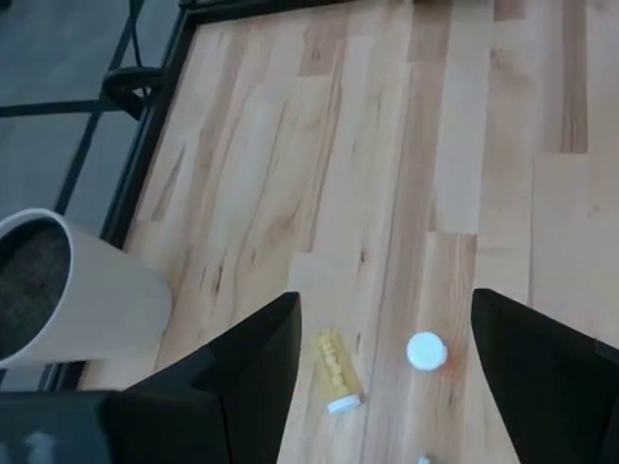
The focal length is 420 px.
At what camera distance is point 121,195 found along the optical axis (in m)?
0.533

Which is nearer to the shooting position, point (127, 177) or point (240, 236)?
point (240, 236)

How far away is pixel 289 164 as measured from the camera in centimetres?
46.8

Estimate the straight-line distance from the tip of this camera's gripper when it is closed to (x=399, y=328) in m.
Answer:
0.266

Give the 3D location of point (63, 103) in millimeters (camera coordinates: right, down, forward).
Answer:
(-1264, -664, 2271)

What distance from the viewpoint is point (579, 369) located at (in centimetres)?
6.0

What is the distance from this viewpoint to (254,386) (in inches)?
2.84

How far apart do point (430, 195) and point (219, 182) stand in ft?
0.804

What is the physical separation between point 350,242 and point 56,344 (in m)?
0.259

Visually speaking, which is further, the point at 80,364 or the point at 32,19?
the point at 32,19

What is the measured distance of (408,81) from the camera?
0.443 metres

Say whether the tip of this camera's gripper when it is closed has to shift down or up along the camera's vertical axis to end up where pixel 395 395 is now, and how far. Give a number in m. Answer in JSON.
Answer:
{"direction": "down", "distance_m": 0.116}

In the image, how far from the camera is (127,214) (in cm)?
52.9

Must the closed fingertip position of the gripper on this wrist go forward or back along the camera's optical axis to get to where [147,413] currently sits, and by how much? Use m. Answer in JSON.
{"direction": "back", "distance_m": 0.065}

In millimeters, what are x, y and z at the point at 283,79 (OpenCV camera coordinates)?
(-31, -187, 516)

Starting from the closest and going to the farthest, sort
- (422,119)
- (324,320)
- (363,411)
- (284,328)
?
(284,328) < (363,411) < (324,320) < (422,119)

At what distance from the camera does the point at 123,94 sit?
1.974 ft

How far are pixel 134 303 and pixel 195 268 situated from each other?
0.260 ft

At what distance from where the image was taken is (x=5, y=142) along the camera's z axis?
92.22 inches

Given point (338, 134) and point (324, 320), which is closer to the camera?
point (324, 320)

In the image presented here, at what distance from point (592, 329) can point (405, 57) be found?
32.9 cm

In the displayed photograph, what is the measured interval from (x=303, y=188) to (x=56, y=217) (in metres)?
0.224

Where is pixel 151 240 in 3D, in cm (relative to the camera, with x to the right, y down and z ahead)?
(-18.5, 1.0, 50.9)

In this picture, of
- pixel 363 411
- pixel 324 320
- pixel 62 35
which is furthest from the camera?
pixel 62 35

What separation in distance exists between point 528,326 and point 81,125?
241.0cm

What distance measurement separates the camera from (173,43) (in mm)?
595

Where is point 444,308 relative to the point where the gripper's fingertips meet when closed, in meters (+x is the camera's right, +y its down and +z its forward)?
(0.096, 0.046, 0.242)
